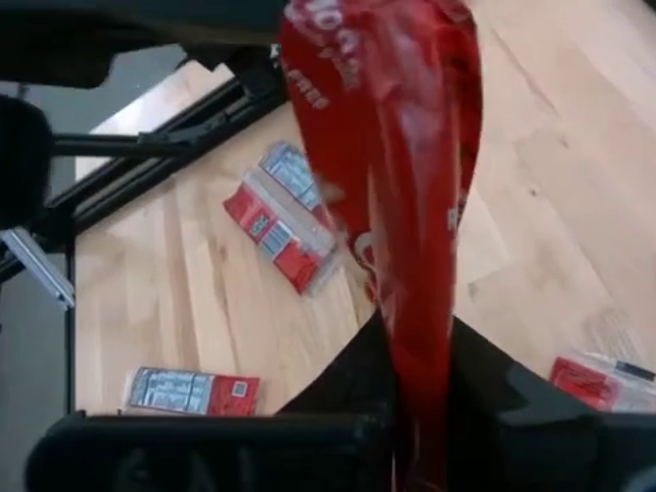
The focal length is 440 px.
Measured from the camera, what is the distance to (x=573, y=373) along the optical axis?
0.976 feet

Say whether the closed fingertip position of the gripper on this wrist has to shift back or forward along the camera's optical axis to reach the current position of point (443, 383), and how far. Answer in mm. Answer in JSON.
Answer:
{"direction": "back", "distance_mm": 32}

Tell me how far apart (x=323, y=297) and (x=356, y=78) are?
1.210ft

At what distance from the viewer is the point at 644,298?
0.987ft

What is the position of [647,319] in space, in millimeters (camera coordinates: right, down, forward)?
(226, 52, 296)

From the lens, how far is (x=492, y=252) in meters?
0.365

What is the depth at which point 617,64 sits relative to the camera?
1.210 feet

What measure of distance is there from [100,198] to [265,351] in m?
0.363

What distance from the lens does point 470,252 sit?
0.374 meters

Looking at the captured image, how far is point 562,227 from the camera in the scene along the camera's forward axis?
345 millimetres

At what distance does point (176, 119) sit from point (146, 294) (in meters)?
0.232

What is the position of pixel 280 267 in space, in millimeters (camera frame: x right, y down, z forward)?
(-46, 21, 447)

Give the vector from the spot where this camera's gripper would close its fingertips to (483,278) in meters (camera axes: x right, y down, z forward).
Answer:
(0.111, 0.007, 0.253)

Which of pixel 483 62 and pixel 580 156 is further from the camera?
pixel 483 62

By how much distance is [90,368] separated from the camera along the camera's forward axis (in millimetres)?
543

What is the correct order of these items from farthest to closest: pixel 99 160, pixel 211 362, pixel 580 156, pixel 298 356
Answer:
pixel 99 160 > pixel 211 362 > pixel 298 356 > pixel 580 156

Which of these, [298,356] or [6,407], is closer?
[298,356]

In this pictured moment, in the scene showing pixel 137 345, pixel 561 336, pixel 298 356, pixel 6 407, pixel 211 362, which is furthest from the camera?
pixel 6 407

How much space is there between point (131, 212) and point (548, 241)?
0.518 meters

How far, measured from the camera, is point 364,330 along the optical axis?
0.089 meters

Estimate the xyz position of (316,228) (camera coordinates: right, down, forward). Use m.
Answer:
(-0.011, -0.017, 0.442)

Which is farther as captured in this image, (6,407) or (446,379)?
(6,407)

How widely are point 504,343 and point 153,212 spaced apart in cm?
46.1

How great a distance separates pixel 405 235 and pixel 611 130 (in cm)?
37.5

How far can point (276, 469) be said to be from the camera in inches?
1.43

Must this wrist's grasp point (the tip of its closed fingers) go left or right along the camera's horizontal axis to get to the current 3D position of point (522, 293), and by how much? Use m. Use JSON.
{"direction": "right", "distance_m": 0.137}

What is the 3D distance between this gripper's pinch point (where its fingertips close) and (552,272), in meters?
0.279
